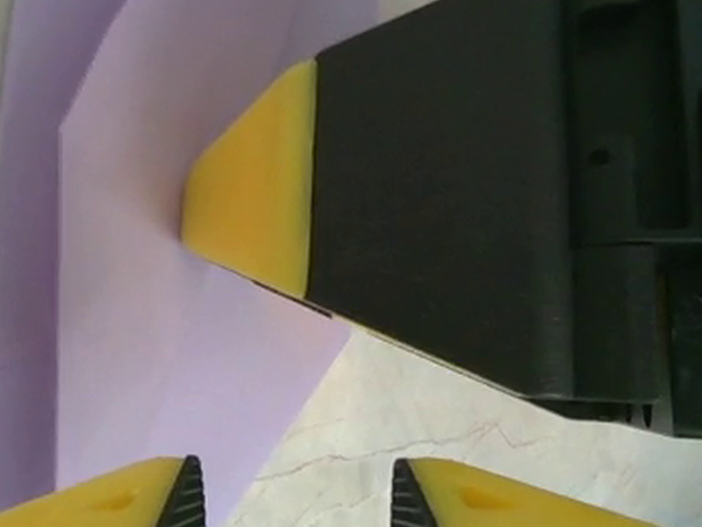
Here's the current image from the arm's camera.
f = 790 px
The 3D distance between the surface at column 318, row 180 and the surface at column 626, row 393 comes to 4.8 centimetres.
The camera sees the surface at column 278, row 373 at a depth of 18.6 centimetres.
Of the surface at column 318, row 180 and the surface at column 212, row 274, the camera is farther from the surface at column 212, row 274.
Measured point to point, the surface at column 212, row 274 and the surface at column 594, row 326 are 8.7 centimetres apart.
The distance from the surface at column 278, row 373 to the surface at column 359, row 200 is 8.7 centimetres.
The camera sees the surface at column 664, row 171 at a depth of 11.1 centimetres.
